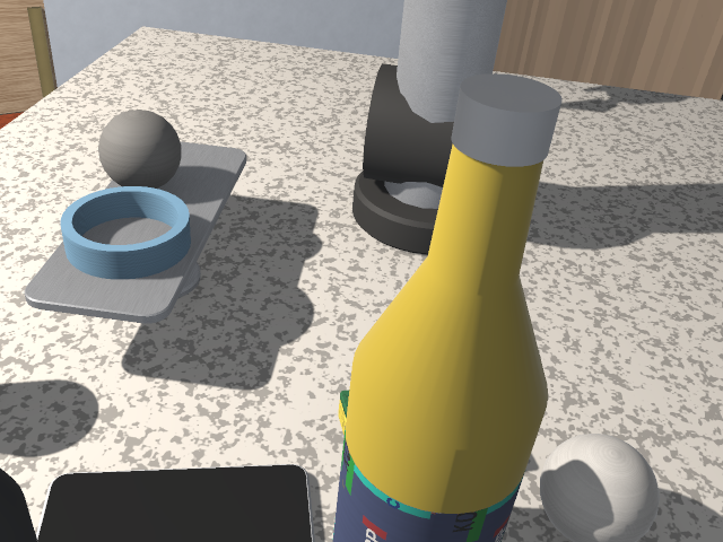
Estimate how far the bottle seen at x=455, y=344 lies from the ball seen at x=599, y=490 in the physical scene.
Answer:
21.2 cm
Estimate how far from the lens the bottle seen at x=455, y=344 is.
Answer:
24.5 cm
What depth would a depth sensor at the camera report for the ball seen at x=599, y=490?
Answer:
40.5 cm
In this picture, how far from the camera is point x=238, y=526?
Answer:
42.0 cm
